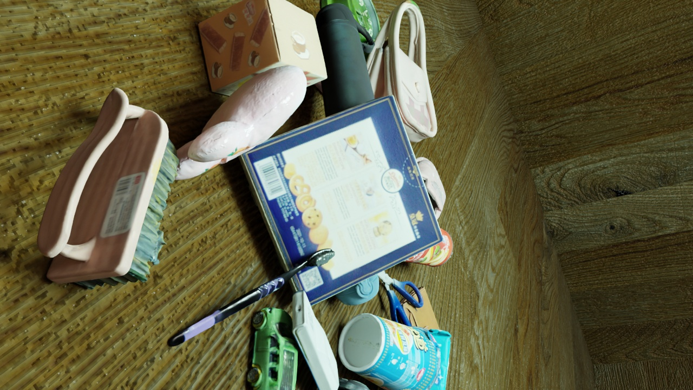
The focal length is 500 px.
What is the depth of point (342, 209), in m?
0.530
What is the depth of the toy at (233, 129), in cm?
46.3
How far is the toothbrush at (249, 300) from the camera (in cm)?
46.1
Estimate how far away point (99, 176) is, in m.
0.328
